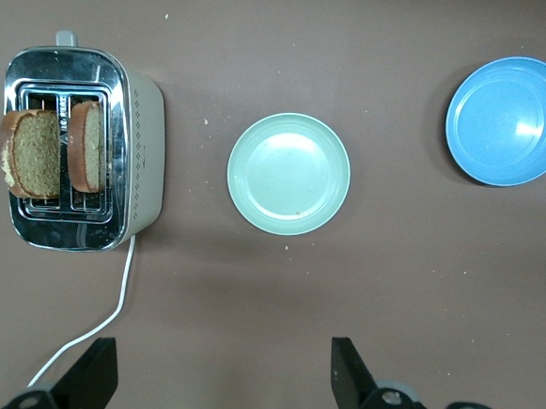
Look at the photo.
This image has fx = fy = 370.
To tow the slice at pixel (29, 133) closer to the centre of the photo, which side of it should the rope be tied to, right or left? right
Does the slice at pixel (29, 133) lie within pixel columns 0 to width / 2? yes
